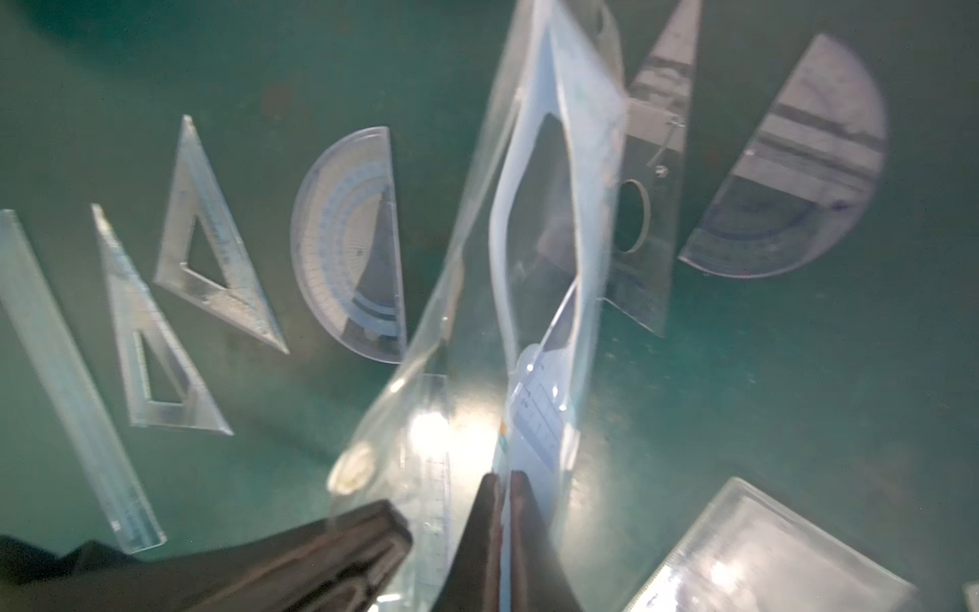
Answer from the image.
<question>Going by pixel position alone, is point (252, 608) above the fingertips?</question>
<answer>No</answer>
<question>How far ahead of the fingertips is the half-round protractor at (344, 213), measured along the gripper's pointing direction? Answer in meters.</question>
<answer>Roughly 0.107 m</answer>
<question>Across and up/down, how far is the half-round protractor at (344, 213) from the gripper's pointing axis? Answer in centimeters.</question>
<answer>Left 7.9 cm and up 4.7 cm</answer>
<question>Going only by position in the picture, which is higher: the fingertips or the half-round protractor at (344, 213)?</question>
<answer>The half-round protractor at (344, 213)</answer>
